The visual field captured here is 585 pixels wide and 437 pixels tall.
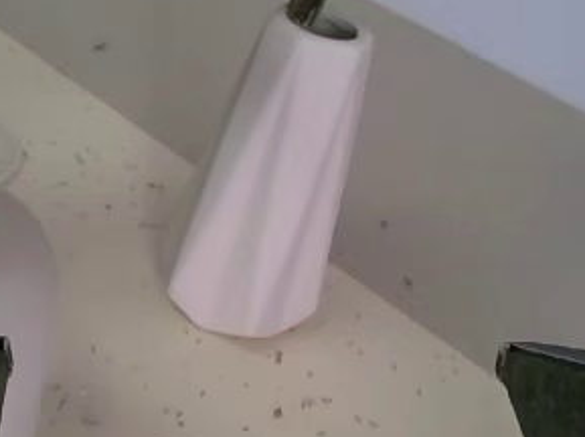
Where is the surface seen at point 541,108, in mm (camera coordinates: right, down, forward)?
(215, -95, 737)

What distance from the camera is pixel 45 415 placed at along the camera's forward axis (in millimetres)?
310

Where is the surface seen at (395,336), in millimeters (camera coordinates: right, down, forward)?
(53, 63, 425)

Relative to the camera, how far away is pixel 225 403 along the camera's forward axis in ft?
1.145

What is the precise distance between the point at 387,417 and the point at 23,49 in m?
0.357

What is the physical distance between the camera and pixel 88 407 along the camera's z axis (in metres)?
0.320

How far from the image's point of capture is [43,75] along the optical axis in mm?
527

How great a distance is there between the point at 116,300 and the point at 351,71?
154 millimetres

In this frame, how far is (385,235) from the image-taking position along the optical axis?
499mm

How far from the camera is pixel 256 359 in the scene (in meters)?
0.378

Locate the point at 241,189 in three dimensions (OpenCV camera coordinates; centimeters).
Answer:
(-2.1, -1.2, 33.5)

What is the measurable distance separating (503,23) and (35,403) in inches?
23.37

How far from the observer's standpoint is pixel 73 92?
522mm

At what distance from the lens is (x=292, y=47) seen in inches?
12.34

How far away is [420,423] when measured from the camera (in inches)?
14.92
